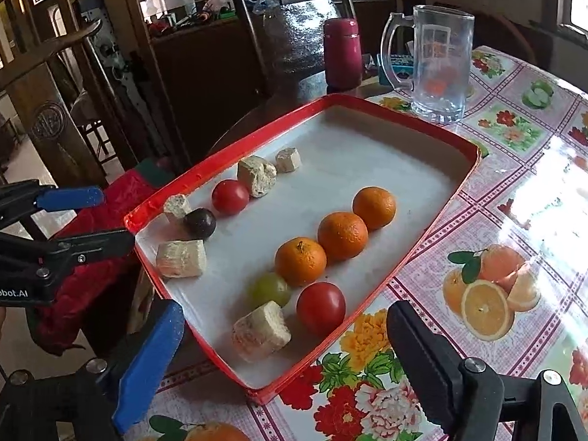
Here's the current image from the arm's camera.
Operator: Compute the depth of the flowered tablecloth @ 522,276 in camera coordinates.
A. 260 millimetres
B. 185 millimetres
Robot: B
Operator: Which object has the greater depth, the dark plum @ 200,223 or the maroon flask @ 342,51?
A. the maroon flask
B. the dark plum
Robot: A
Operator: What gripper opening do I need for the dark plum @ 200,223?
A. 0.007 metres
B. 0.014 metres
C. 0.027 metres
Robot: C
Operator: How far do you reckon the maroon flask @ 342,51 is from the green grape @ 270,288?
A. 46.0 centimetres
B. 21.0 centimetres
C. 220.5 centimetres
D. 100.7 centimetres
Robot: A
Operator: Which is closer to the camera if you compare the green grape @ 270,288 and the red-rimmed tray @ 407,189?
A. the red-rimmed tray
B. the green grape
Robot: B
